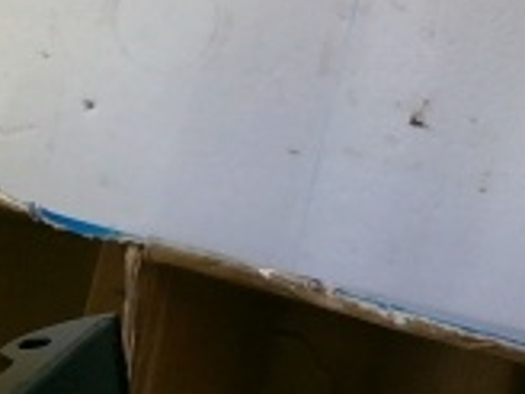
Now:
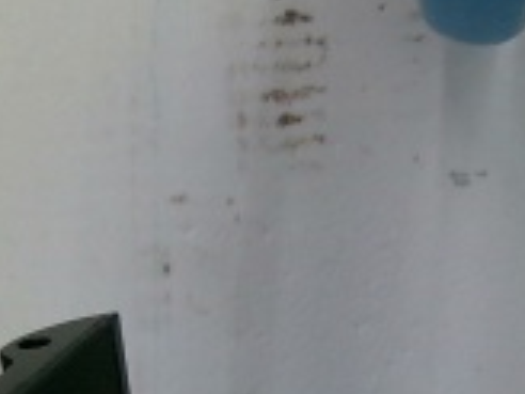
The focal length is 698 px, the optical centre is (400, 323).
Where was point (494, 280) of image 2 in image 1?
out of view
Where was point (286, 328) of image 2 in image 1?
[480, 40]
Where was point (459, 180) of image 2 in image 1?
out of view
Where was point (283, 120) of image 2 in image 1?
out of view
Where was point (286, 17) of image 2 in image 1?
out of view
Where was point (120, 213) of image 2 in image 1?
out of view
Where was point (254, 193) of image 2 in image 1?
out of view
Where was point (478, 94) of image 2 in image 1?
out of view
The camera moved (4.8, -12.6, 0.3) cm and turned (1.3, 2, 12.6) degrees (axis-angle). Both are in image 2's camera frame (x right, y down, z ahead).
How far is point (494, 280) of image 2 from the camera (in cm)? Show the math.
In image 1: out of view, so can't triangulate
Depth ≈ 30.7 cm
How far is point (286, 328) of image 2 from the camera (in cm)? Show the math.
In image 1: (480, 40)
Lens distortion: small
With the camera's turn undone = (480, 40) rotated by (-1.3, -2, -12.6) degrees = (394, 51)
Parallax in y = 51 − 328 = -277 px
Pixels from centre = 51 − 323 = -272 px
Depth = (focal length × move down − pixels from centre × move ahead) ÷ parallax = (698 × (-12.6) − (-272) × 0.3) ÷ (-277) = (-8794.8 − (-81.6)) ÷ (-277) = -8713.2 ÷ (-277) = 31.5 cm
